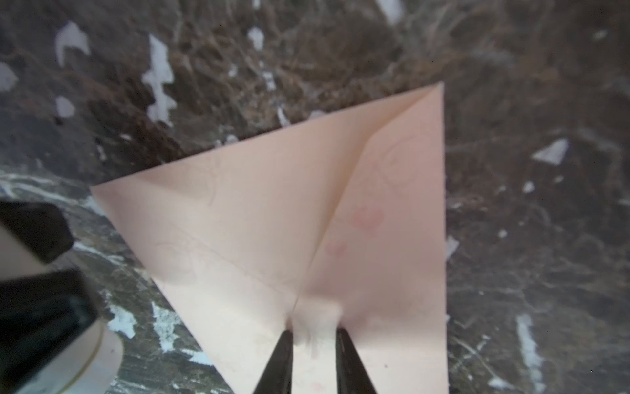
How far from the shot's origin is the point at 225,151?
0.066 metres

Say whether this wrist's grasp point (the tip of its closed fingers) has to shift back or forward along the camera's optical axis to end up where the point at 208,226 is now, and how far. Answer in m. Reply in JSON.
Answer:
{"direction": "back", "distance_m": 0.017}

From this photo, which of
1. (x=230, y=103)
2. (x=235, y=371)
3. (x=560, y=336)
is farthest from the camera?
(x=235, y=371)

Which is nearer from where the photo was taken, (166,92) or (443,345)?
(166,92)

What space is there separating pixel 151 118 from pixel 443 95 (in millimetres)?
80

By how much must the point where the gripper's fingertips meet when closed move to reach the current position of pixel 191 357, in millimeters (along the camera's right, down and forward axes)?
(-64, 30, 25)

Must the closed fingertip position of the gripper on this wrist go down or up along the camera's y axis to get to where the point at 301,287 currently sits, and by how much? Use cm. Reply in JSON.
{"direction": "up", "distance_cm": 1.8}

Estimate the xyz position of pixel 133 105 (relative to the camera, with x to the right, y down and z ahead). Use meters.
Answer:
(-0.052, -0.025, 0.064)

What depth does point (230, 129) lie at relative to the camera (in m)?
0.063

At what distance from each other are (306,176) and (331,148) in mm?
11

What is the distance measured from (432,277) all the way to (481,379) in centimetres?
6.4

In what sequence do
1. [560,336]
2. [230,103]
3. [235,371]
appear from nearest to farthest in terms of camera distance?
[230,103] < [560,336] < [235,371]

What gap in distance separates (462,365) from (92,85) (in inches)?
6.46

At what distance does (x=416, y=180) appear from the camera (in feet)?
0.204

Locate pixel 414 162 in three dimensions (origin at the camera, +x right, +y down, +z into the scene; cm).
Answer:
(2.8, -0.9, 6.0)

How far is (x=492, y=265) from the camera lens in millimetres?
72

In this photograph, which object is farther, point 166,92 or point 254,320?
point 254,320

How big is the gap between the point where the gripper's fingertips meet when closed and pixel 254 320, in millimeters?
24

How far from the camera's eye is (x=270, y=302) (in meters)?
0.090

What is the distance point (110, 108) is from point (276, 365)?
0.088m

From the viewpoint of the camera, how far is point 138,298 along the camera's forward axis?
10.2 centimetres

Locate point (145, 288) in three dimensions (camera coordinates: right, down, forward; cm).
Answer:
(-7.5, 3.8, 9.9)

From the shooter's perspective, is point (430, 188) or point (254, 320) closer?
point (430, 188)

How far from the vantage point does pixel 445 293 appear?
0.260 feet

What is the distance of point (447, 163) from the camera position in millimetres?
60

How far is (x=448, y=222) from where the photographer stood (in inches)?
2.67

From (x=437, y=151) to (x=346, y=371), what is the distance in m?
0.065
